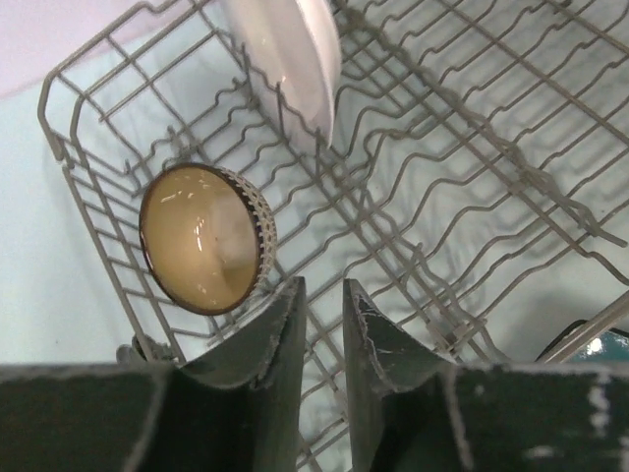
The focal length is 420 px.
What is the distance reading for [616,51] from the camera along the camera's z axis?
0.335 metres

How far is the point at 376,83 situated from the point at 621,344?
0.282 m

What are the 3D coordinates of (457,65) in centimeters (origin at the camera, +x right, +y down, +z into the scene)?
(12.8, -15.3, 37.4)

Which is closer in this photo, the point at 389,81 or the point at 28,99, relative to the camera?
the point at 389,81

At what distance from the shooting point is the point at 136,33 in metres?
0.506

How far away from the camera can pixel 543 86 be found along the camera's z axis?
0.345m

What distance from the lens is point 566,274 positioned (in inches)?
11.71

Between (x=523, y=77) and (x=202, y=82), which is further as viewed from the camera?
(x=202, y=82)

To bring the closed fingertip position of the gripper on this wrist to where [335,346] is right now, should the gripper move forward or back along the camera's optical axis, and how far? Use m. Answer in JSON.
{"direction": "forward", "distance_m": 0.179}

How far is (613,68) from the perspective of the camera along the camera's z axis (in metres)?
0.331

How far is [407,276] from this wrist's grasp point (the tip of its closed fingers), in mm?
191

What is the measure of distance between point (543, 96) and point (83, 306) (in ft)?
1.487

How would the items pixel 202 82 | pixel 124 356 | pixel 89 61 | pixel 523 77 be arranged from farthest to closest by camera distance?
pixel 89 61, pixel 202 82, pixel 523 77, pixel 124 356

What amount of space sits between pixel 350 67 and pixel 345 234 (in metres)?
0.169

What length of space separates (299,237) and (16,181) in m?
0.354

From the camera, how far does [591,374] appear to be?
36 millimetres

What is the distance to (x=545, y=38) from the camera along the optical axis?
35.6cm

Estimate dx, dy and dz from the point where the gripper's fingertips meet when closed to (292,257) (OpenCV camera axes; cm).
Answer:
(-2.1, 0.0, 21.3)

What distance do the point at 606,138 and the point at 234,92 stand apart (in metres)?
0.337

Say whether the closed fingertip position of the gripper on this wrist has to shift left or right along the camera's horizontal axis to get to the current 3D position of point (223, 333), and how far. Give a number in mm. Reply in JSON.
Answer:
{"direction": "left", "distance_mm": 22}

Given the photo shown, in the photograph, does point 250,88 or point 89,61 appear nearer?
point 250,88

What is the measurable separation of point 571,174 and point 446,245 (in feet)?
0.358

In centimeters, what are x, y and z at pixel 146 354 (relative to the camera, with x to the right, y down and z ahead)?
(-10.7, 7.6, 27.1)

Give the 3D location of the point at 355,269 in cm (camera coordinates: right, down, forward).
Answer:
(3.3, 2.8, 34.4)

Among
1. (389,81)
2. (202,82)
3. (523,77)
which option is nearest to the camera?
(523,77)

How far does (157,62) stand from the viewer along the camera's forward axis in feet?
1.512

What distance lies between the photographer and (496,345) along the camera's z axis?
296 millimetres
